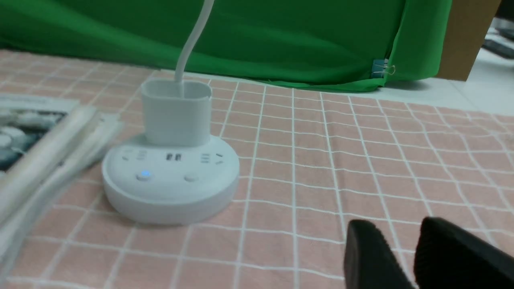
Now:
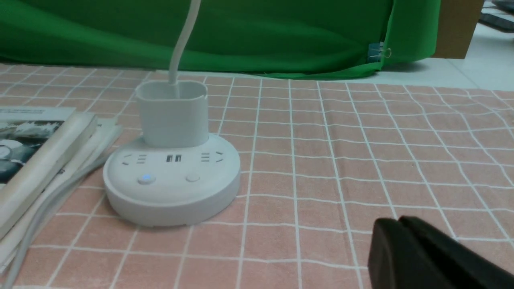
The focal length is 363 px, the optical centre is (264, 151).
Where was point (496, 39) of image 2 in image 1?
[497, 65]
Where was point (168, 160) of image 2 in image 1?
[167, 158]
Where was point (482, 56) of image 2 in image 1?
[484, 80]
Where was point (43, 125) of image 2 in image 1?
[46, 116]
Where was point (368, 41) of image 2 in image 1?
[373, 57]
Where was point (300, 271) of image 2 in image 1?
[297, 280]
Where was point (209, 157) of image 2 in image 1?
[209, 159]
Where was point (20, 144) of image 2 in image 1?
[22, 133]
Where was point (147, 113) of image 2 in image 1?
[152, 111]
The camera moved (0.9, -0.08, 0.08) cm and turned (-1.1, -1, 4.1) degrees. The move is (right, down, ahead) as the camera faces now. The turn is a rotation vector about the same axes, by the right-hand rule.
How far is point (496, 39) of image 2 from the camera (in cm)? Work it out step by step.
Same point in image 1: (497, 65)
Lens distortion: small
Without the rotation = (497, 65) rotated by (1.1, 1, -4.1) degrees = (500, 40)
Shift in x = 500 - 496 = 4 px, too small to triangulate
Estimated depth ~ 85.2 cm
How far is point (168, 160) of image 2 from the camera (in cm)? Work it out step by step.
Same point in image 1: (167, 158)
Lens distortion: small
Without the rotation = (167, 158) rotated by (1.1, 1, -4.1) degrees = (174, 158)
Shift in x = 174 - 168 = 6 px, too small to triangulate
Estimated depth ~ 36.1 cm
